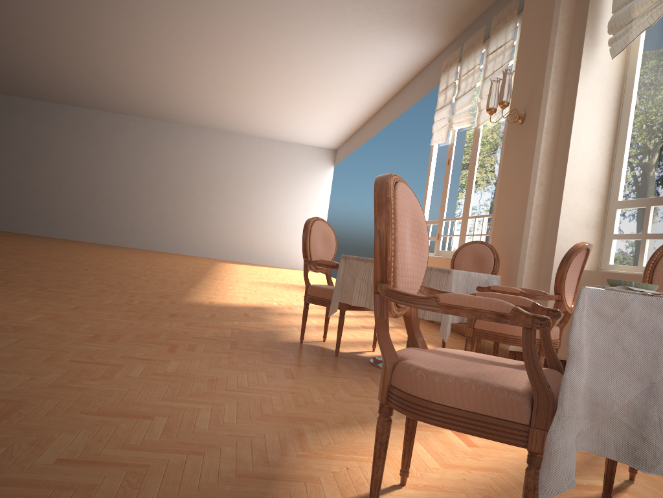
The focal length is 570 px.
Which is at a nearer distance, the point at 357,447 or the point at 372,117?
the point at 357,447

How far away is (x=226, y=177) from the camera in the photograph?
59.3 feet

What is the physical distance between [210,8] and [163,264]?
16.8 ft

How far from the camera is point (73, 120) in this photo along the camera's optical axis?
56.8 feet

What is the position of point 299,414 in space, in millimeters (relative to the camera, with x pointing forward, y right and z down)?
(2367, -132, 653)

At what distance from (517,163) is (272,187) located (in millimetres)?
14208

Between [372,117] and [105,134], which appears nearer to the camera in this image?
[372,117]

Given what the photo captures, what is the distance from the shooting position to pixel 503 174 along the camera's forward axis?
15.7 ft

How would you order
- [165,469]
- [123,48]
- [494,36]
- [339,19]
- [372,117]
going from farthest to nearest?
[372,117] > [123,48] > [339,19] > [494,36] > [165,469]

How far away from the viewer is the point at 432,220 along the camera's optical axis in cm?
799

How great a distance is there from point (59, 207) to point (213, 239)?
463 cm

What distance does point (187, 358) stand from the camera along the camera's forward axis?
10.3 ft

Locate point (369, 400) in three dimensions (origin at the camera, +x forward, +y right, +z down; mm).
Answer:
(2762, 182, 694)

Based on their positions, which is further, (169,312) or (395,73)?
(395,73)

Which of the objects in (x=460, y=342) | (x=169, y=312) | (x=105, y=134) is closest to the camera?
(x=169, y=312)

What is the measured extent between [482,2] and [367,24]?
1.79 meters

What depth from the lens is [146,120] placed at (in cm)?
1763

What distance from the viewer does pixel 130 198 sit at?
17619 millimetres

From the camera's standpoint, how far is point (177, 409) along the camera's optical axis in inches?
87.1

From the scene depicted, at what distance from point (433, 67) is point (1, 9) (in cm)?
732

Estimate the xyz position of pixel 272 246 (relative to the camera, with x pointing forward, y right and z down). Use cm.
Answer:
(1835, -187, -32)

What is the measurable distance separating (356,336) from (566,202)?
1.98 meters

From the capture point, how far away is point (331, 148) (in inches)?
729
